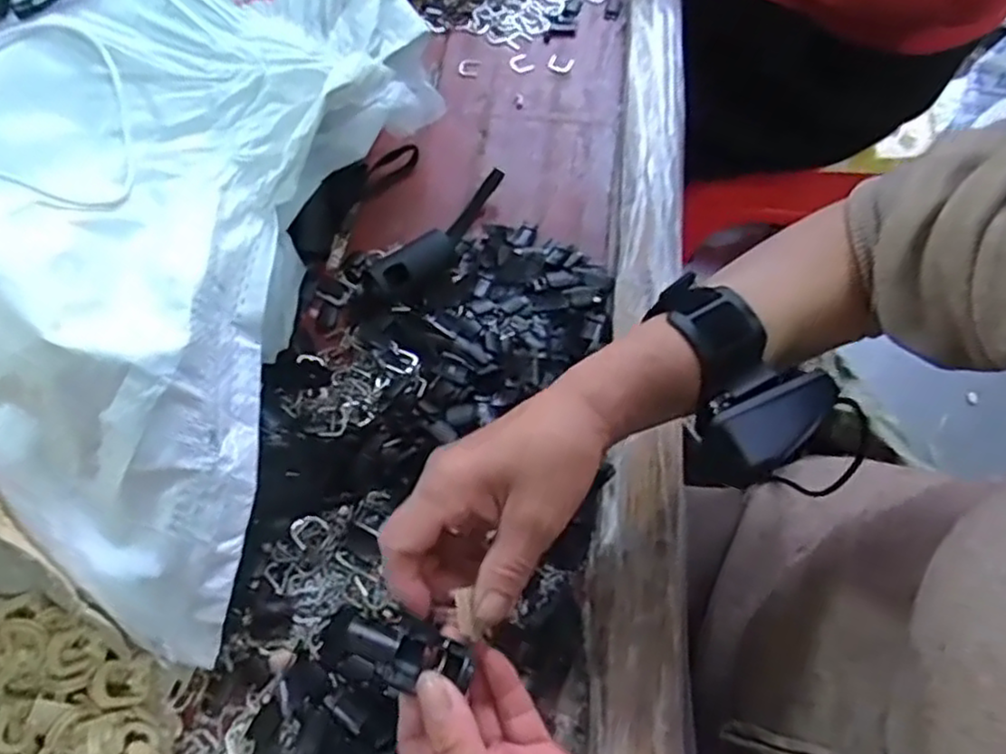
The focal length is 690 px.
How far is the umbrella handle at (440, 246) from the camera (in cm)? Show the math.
Edges: (363, 285), (502, 181)
Physical size ≈ 12.4 cm
Apparent size = √((502 − 363)² + (285 − 181)²) = 174 px
Depth = focal length × physical size / apparent size = 690 × 12.4 / 174 = 49.2 cm
